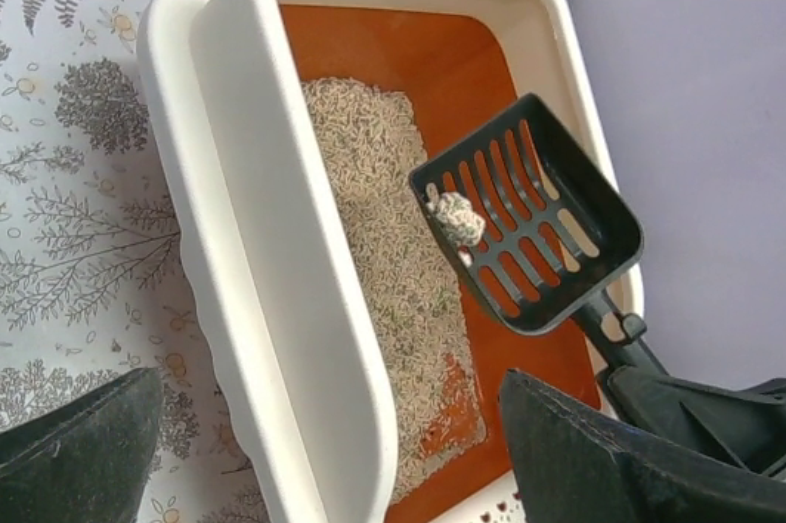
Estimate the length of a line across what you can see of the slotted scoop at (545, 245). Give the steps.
Actual size: about 15.0 cm
Opposite edges: (471, 135), (626, 363)
Size in pixels = sqrt((626 - 471)^2 + (363 - 135)^2) = 276 px
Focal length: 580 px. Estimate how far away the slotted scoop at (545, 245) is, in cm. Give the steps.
Depth = focal length * actual size / size in pixels = 580 * 15.0 / 276 = 31.5 cm
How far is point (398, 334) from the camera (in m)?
0.45
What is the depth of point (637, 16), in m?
0.66
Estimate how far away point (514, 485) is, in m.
0.38
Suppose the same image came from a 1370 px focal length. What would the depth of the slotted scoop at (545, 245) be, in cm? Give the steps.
Depth = focal length * actual size / size in pixels = 1370 * 15.0 / 276 = 74.5 cm
